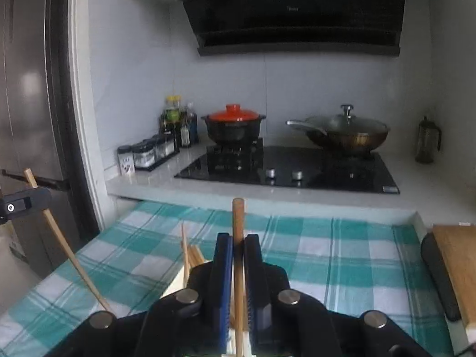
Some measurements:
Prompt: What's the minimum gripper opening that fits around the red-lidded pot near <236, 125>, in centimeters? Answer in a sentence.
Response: From the image, the width of the red-lidded pot near <236, 125> is estimated at 20.3 centimeters.

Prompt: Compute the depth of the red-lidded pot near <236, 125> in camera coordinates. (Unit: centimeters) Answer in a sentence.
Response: The red-lidded pot near <236, 125> has a depth from the camera of 99.8 centimeters.

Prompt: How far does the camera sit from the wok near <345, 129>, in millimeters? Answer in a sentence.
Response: The wok near <345, 129> has a depth from the camera of 840 millimeters.

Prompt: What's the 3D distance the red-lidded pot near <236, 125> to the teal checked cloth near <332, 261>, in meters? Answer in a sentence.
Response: The distance of the red-lidded pot near <236, 125> from the teal checked cloth near <332, 261> is about 0.593 meters.

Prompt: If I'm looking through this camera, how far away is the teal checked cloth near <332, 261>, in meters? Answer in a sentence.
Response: In this image, the depth of the teal checked cloth near <332, 261> is roughly 0.582 meters.

